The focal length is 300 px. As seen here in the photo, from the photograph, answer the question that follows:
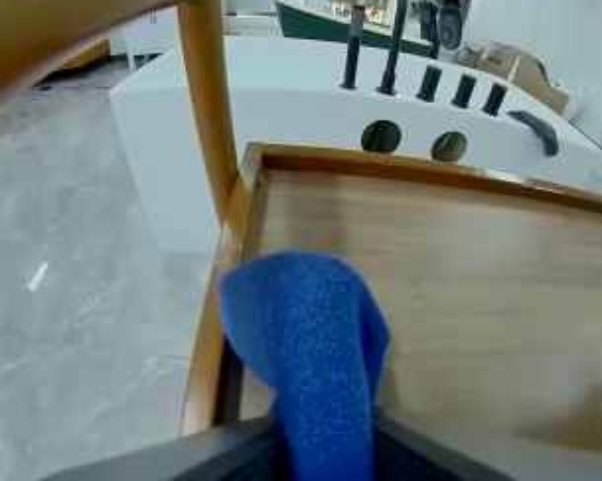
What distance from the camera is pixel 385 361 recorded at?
127mm

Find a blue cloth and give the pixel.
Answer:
(314, 407)

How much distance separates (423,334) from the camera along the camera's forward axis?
0.449 ft

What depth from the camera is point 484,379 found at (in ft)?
0.395

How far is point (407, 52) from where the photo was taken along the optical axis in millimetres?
2071

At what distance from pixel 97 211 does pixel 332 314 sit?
1425mm

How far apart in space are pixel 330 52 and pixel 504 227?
3.485 ft

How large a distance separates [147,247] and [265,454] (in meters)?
1.125

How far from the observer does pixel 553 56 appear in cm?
280.2

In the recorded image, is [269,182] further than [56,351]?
No

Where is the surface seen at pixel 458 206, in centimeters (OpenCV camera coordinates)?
(11.5, -2.7, 20.1)

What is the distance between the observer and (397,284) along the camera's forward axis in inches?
6.12

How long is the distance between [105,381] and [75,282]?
0.413m

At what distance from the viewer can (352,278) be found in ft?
0.344

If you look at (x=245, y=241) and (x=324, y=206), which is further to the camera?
(x=324, y=206)

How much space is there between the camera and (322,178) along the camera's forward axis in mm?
209

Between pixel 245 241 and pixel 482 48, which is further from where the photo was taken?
pixel 482 48

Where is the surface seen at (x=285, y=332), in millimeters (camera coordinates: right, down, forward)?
(-5, 29, 93)
